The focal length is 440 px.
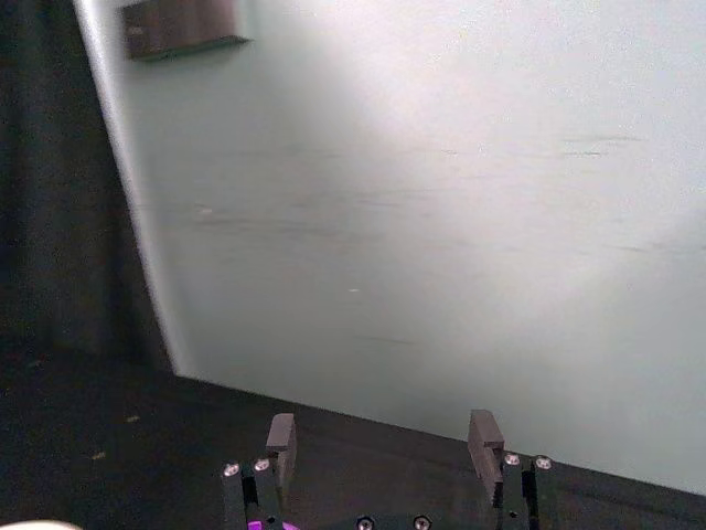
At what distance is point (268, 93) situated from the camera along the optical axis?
74.6cm

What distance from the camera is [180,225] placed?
35.70 inches

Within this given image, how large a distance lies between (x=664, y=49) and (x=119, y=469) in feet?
2.485

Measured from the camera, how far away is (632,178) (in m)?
0.561

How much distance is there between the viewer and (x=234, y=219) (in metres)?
0.844

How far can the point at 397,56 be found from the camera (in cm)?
64.4

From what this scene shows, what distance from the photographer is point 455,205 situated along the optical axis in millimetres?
663

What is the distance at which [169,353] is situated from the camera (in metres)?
0.906

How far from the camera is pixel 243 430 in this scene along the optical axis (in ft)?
1.503

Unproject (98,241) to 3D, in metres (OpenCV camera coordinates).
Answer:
(-0.510, -0.049, 0.867)

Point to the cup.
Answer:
(289,527)

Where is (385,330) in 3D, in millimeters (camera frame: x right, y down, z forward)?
(59, 115, 771)

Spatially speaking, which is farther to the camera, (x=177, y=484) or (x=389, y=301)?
(x=389, y=301)

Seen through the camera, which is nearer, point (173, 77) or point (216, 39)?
point (216, 39)

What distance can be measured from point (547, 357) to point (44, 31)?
103.6 cm

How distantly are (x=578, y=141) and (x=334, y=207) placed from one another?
14.94 inches

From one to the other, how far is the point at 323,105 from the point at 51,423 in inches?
22.63
